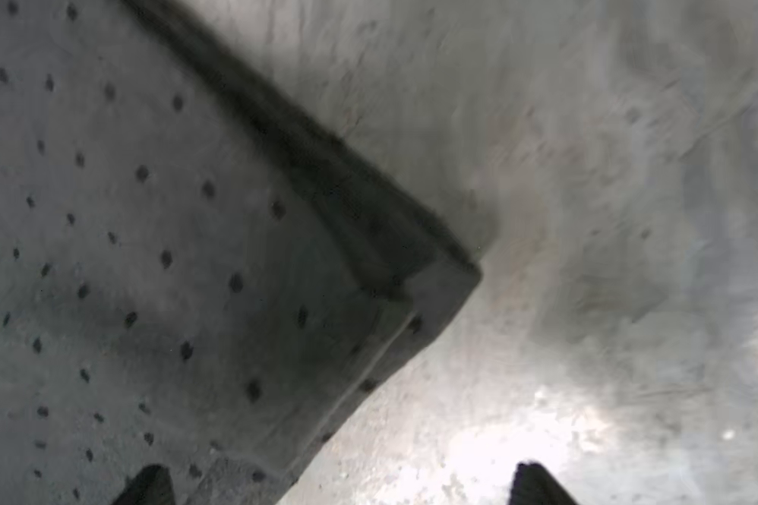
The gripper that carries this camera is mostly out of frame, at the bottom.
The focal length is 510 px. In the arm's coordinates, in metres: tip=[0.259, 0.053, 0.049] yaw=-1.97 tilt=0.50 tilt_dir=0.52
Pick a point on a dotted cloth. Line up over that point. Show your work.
Dotted cloth: pixel (70, 294)
Going straight down, the gripper lands at: (395, 381)
Error right in the image ~ -0.104 m
Error up in the image ~ 0.012 m
Image right, in the arm's axes = (cos(yaw), sin(yaw)) = (cos(-1.97), sin(-1.97)) = (-0.389, -0.921)
Image up, in the arm's axes = (-sin(yaw), cos(yaw)) = (0.921, -0.389)
Move = error right * image right + error up * image up = -0.104 * (-0.389, -0.921) + 0.012 * (0.921, -0.389) = (0.052, 0.091) m
Goal = tip + move = (0.259, 0.053) + (0.052, 0.091) = (0.311, 0.144) m
Distance to move = sqrt(0.052**2 + 0.091**2) = 0.105 m
Lined up before the move (within 0.02 m)? 0.105 >= 0.02, so no
